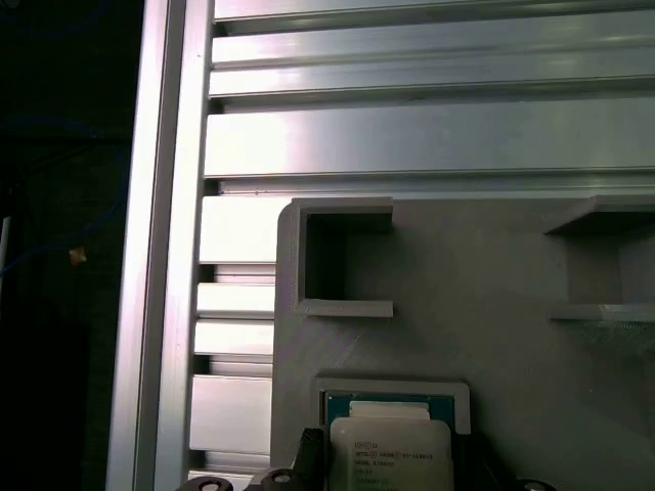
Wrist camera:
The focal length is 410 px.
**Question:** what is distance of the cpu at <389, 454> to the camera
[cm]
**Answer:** That's 11.1 centimetres.

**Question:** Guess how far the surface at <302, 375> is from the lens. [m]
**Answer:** Its depth is about 0.138 metres.

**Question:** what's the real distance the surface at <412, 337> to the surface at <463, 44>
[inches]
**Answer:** Somewhere around 5.0 inches.

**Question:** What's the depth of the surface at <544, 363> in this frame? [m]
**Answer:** It's roughly 0.137 metres from the lens.

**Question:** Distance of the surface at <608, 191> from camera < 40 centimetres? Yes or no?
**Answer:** Yes.

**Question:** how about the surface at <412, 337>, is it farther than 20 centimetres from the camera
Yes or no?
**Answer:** No.

